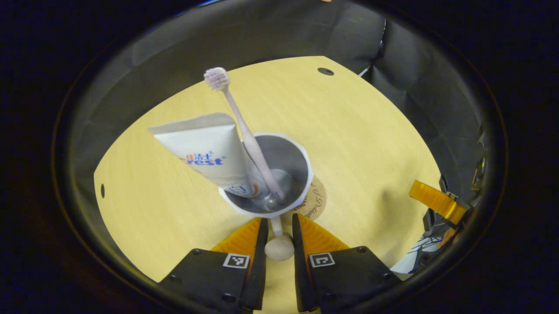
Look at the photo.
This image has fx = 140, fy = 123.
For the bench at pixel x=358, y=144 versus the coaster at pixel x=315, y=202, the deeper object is the bench.
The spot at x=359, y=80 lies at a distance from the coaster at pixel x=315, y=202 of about 48.7 centimetres.
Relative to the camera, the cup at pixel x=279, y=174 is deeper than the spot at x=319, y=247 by 13.3 centimetres.
